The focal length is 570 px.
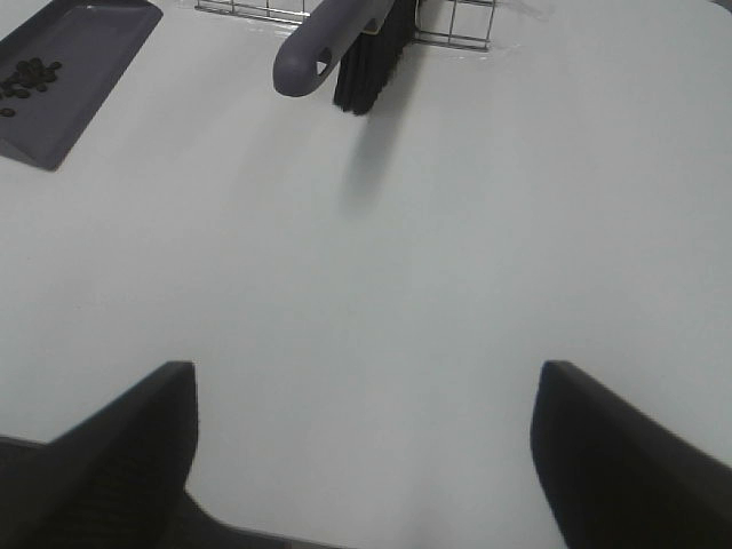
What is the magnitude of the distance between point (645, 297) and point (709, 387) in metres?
0.069

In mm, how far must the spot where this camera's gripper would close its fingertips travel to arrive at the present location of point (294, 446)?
231

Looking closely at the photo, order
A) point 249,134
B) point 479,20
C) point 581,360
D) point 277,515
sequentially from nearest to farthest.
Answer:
point 277,515 < point 581,360 < point 249,134 < point 479,20

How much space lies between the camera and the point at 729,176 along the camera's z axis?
47.2 centimetres

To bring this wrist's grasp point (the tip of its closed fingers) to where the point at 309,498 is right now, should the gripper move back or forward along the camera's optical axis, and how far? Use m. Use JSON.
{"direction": "forward", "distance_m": 0.197}

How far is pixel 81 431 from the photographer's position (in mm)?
87

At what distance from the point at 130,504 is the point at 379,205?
1.194 feet

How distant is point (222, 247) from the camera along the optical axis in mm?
413

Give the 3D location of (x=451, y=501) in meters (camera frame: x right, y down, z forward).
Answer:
(0.047, 0.137, 0.319)

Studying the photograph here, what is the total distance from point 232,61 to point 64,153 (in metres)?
0.171

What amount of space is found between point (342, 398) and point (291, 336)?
54mm

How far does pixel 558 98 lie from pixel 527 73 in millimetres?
41

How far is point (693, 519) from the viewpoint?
0.068m

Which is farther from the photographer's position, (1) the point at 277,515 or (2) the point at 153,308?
(2) the point at 153,308

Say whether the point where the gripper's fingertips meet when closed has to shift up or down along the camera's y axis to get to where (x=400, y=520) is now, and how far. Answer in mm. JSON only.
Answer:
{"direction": "down", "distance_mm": 113}

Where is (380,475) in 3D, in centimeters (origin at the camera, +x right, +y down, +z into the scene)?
(0.8, 12.5, 32.6)

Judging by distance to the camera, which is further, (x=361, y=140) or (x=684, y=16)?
(x=684, y=16)

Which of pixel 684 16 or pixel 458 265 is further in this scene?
pixel 684 16

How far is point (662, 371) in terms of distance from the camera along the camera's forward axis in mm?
370

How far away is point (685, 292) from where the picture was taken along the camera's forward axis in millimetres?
405

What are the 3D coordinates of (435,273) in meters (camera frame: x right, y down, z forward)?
(0.049, 0.014, 0.406)

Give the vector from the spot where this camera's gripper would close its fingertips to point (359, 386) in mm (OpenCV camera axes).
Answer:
(-4, 51, 236)

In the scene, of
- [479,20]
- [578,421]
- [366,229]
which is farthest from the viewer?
[479,20]

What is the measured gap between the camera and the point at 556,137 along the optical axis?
49.2 cm

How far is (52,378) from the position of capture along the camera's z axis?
1.156ft

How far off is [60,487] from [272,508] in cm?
26.6

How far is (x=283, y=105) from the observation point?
0.503 metres
